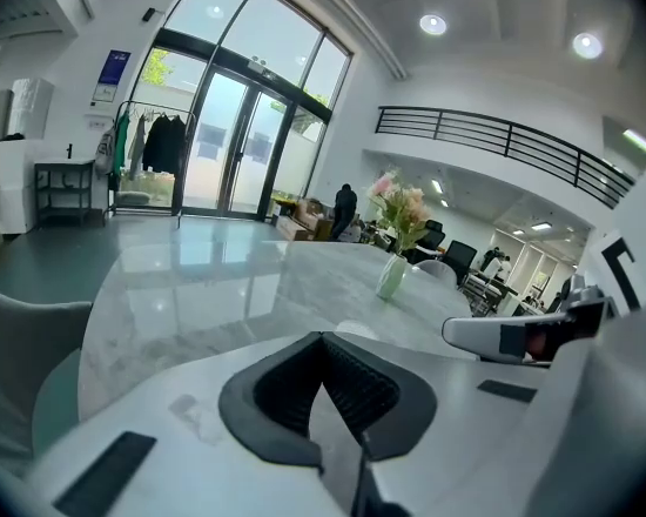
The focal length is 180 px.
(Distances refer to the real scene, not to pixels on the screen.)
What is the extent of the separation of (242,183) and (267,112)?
1.347 m

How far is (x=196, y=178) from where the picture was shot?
224.1 centimetres

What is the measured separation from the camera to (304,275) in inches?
18.41

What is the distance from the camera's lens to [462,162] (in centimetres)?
257.9

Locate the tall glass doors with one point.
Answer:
[231, 140]

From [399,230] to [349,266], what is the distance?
255 millimetres

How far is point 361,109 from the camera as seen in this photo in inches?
131.09

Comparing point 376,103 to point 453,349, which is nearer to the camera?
point 453,349

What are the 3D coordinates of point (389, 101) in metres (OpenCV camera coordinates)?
(1.764, -4.040, 3.488)

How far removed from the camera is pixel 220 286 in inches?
12.38

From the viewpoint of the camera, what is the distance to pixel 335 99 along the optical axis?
304.3 cm

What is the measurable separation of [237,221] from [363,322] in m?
3.156

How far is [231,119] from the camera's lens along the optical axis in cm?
213.1

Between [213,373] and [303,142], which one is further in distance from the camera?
[303,142]

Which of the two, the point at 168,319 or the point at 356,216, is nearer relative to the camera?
the point at 168,319

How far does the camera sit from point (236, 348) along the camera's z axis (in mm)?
213

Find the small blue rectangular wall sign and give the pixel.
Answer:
(114, 68)

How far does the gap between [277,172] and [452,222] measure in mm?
6371

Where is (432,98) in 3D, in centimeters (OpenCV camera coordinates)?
(255.2, -360.5, 276.8)
